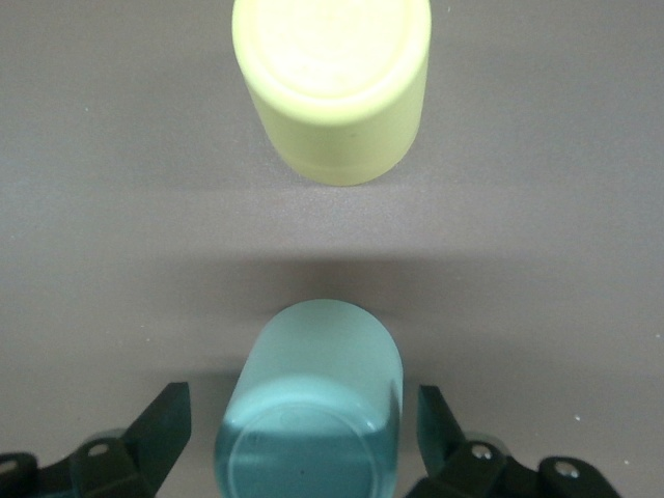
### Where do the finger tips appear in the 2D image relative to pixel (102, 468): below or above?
above

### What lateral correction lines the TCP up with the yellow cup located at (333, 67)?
right by 1.0 centimetres

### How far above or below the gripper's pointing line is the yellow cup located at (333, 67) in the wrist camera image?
up by 11.6 centimetres

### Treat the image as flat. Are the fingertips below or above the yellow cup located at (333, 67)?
below

